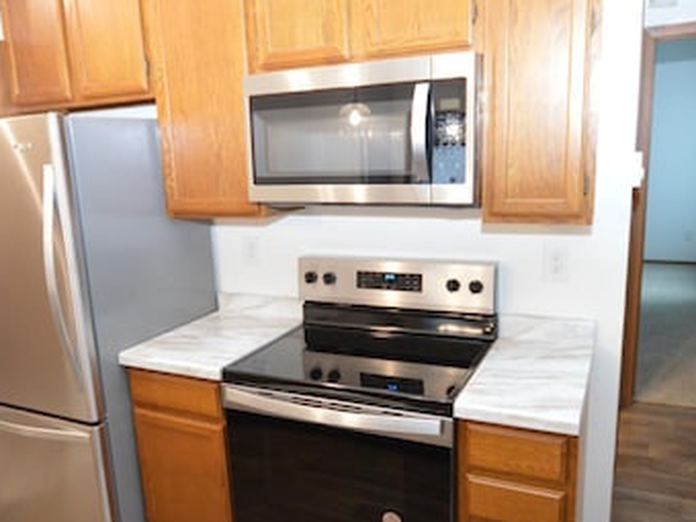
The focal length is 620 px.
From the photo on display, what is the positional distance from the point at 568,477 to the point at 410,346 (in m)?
0.68

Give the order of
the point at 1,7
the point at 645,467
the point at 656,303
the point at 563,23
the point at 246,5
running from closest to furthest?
1. the point at 563,23
2. the point at 246,5
3. the point at 1,7
4. the point at 645,467
5. the point at 656,303

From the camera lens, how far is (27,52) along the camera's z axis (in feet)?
8.13

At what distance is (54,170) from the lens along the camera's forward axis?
6.26 ft

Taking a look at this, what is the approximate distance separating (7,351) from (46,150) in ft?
2.61

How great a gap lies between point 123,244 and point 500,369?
1.34 meters

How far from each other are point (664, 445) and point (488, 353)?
1873 mm

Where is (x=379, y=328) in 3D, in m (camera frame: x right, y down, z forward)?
(0.11, 0.24, 2.22)

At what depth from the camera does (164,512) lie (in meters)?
2.23

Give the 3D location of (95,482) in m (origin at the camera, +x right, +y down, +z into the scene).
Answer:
(-0.90, 0.79, 2.12)

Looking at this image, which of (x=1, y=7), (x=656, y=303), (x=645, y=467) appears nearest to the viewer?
(x=1, y=7)

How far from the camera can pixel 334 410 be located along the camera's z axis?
1756mm

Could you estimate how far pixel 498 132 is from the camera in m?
1.81

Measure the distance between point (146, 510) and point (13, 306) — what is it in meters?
0.91

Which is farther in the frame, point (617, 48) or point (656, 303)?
point (656, 303)

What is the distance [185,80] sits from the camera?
2.17m

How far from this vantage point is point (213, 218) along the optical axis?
2371mm

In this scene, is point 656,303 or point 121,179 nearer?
point 121,179

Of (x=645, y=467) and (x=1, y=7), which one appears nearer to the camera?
(x=1, y=7)

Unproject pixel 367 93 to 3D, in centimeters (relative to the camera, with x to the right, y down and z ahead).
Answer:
(5, -49, 183)

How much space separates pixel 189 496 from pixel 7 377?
0.82 metres

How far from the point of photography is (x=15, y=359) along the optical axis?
2166 millimetres

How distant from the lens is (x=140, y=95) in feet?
7.48
